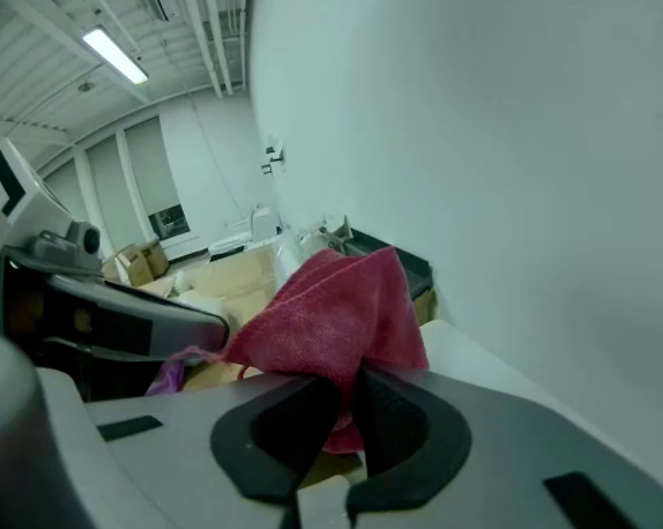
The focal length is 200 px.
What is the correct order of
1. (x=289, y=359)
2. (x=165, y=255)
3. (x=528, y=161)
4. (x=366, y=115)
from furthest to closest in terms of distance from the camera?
(x=165, y=255) > (x=366, y=115) > (x=528, y=161) > (x=289, y=359)

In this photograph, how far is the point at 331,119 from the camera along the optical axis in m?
0.466

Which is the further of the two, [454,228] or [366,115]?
[366,115]

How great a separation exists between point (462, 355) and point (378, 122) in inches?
14.52

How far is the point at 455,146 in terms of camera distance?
0.638 feet

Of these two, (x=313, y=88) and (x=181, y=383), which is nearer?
(x=181, y=383)

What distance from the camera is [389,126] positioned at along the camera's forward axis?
0.287 metres

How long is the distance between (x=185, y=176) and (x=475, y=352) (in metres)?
3.950

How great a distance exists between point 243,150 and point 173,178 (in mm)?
1275

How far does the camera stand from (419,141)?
0.802ft

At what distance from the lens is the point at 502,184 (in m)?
0.158

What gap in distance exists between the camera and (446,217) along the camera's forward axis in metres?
0.250

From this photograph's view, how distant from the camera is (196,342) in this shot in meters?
0.103

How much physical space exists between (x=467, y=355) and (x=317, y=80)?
69.4 centimetres

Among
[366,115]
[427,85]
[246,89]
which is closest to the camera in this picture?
[427,85]

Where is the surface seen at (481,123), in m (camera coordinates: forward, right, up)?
(0.153, 0.155, 0.148)

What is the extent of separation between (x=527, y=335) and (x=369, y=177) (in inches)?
15.11

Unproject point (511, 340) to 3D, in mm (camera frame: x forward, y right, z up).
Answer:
(193, 223, -99)

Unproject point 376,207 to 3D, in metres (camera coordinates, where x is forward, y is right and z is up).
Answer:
(0.417, 0.094, 0.123)

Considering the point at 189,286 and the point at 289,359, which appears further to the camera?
the point at 189,286

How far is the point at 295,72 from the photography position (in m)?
0.603

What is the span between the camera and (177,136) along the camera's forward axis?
251.3cm

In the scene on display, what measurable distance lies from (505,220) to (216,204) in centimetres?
371.7
